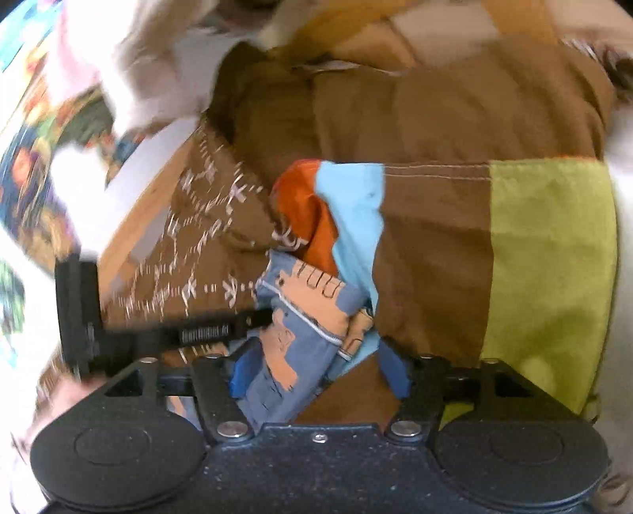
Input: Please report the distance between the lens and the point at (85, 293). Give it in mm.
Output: 149 mm.
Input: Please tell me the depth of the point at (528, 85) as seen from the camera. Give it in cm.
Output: 7.7 cm.
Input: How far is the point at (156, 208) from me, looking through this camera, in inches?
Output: 20.9 in.
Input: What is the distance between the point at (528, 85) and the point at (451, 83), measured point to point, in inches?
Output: 1.9 in.
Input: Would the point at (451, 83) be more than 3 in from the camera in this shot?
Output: Yes.
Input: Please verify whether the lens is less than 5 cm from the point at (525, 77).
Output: No.
